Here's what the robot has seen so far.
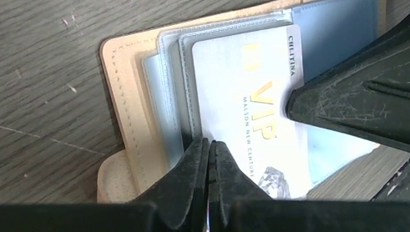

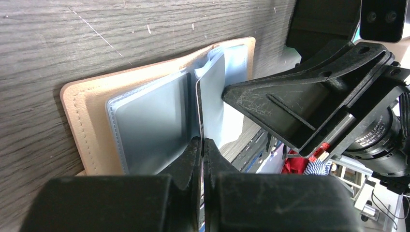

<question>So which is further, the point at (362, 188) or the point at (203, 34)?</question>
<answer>the point at (362, 188)</answer>
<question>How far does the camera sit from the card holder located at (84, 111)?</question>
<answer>8.6cm</answer>
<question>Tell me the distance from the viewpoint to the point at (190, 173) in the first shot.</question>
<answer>10.4cm</answer>
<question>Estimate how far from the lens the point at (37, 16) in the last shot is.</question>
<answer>6.5cm</answer>
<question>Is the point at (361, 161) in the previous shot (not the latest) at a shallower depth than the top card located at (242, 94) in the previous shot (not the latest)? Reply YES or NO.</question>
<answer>NO</answer>
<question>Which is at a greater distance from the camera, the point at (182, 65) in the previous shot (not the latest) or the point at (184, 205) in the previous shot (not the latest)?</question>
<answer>the point at (182, 65) in the previous shot (not the latest)</answer>
